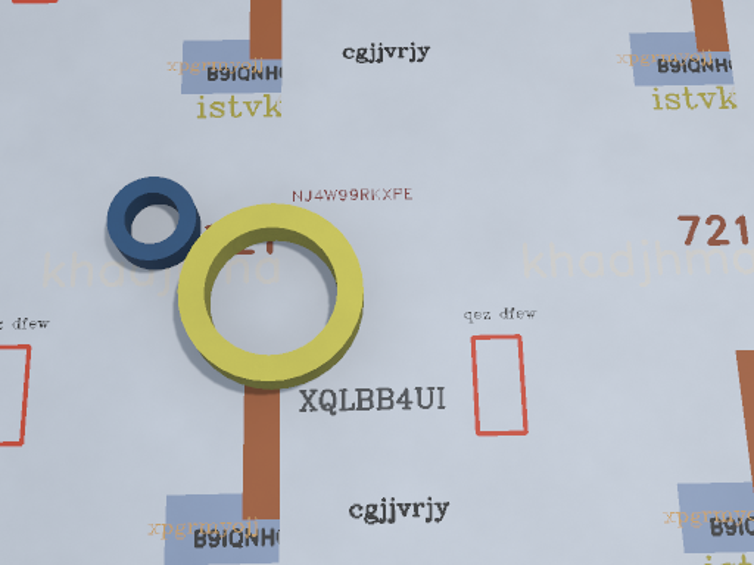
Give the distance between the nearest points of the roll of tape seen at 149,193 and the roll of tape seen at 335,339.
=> 0.6 cm
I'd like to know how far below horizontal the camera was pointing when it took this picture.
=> 73°
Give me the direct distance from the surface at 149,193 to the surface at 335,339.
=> 14.3 cm
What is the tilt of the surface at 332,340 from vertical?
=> 90°
